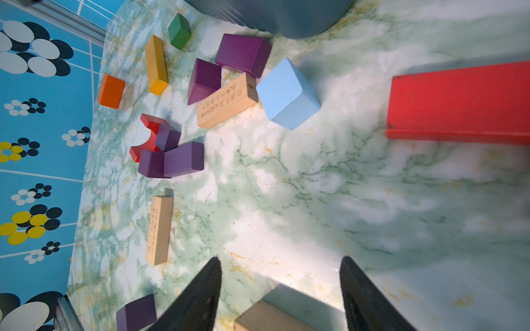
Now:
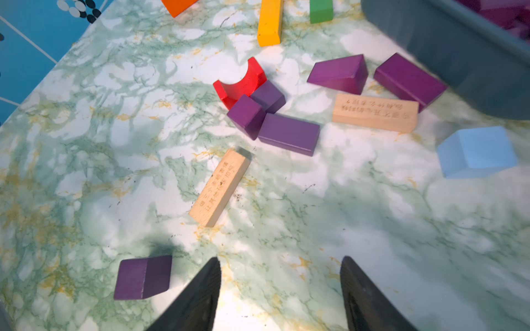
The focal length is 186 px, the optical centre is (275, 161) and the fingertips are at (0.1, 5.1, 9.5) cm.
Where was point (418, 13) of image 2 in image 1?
out of view
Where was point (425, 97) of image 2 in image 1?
[248, 63]
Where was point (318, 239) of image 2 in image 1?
[221, 240]
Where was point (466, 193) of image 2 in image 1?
[310, 135]
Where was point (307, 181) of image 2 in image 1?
[205, 193]
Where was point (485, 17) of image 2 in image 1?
out of view
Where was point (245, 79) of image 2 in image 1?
[151, 132]
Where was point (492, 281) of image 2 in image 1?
[347, 218]
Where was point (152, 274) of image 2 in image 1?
[137, 312]
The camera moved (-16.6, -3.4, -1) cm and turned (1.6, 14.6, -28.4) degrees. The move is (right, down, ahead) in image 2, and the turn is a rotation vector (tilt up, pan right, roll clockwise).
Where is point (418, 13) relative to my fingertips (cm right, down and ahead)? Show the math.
In image 1: out of view, so can't triangulate
Estimated depth: about 16.5 cm
Right of the camera: about 12.7 cm
Down from the camera: about -12.4 cm
From the fingertips = (right, down, depth) - fingertips = (12.7, -12.4, 16.5) - (0.1, 5.1, 9.5) = (12.6, -17.5, 7.0) cm
Would the fingertips close on that exact spot? no
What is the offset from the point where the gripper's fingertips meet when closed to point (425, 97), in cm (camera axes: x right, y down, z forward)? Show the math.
In image 1: (248, 63)
Lens distortion: small
With the camera's turn undone = (248, 63) rotated by (-1.6, -14.6, 28.4) degrees = (251, 53)
Disparity in x = 251 - 425 = -174 px
Pixels from centre = 251 - 275 = -24 px
Depth = (focal length * move right - pixels from centre * move ahead) / disparity = (186 * (-16.6) - (-24) * (-1)) / (-174) = (-3087.6 - 24) / (-174) = -3111.6 / (-174) = 17.9 cm
Right of the camera: about 14.5 cm
Down from the camera: about -5.8 cm
From the fingertips = (right, down, depth) - fingertips = (14.5, -5.8, 17.9) - (0.1, 5.1, 9.5) = (14.4, -10.9, 8.4) cm
Would the fingertips close on that exact spot? no
